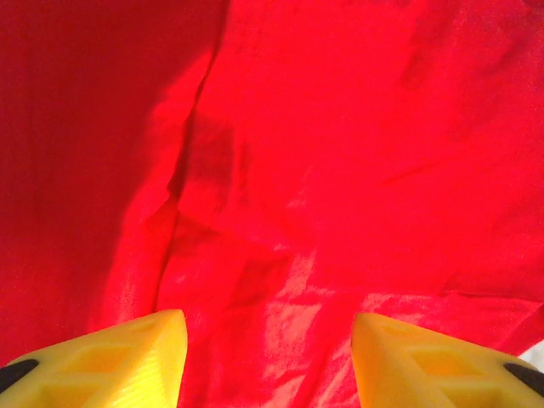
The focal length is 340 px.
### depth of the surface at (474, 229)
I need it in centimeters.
22.8 cm

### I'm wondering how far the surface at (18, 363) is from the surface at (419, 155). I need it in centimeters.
20.2 cm

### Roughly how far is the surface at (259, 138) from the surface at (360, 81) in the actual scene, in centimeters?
6.6 cm

